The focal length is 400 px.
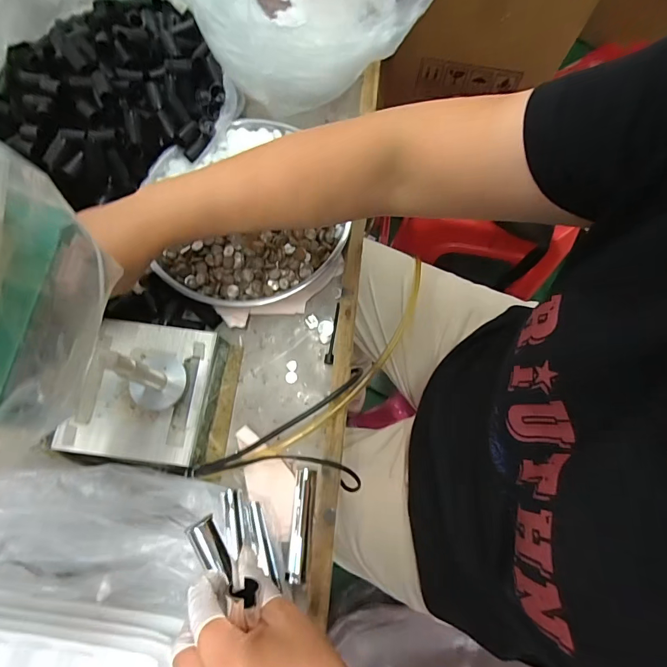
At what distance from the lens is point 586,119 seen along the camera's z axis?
211 mm

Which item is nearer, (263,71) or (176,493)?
(176,493)

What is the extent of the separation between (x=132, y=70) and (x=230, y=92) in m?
0.109

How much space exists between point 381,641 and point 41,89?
0.859 metres

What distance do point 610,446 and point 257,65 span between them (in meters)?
0.469

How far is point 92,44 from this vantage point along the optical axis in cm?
42.4

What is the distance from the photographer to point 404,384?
54.9 cm

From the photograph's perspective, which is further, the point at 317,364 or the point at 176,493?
the point at 317,364

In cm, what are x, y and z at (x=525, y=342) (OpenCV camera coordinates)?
(12.9, 0.6, 26.5)

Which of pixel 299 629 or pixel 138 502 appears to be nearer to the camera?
pixel 299 629

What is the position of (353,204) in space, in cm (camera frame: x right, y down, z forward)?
(1.6, -10.5, 32.1)

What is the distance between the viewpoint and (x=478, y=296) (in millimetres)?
535

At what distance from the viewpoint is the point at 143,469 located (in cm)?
35.4

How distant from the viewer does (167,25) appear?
1.612 ft

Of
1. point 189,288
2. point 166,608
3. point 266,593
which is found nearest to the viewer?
point 266,593

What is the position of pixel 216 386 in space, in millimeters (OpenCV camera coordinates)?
(-120, 54, 404)

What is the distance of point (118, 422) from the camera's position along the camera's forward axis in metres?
0.352

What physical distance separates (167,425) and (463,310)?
37.1 cm

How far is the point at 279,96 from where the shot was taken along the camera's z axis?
0.462 m

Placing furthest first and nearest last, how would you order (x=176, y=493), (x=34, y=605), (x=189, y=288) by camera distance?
(x=189, y=288) > (x=176, y=493) > (x=34, y=605)

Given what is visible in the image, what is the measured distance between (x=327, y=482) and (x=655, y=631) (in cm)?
23.9

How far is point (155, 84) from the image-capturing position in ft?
1.392

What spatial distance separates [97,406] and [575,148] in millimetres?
407
